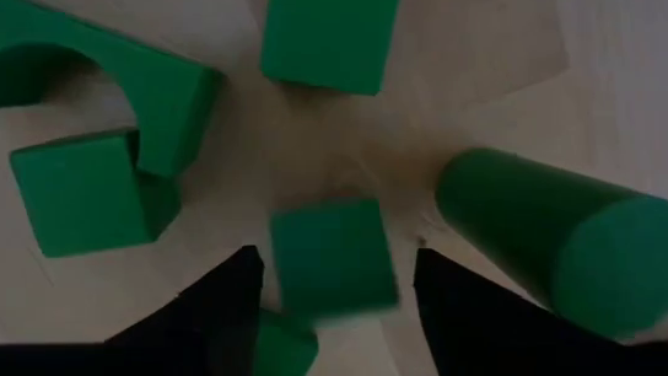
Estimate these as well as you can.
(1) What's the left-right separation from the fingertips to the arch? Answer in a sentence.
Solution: The left-right offset of the arch with respect to the end effector is 51 mm to the left.
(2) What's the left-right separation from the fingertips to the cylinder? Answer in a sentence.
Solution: The left-right offset of the cylinder with respect to the end effector is 39 mm to the right.
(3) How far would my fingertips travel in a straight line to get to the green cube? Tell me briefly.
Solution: The green cube lies roughly 4 mm from the fingertips.
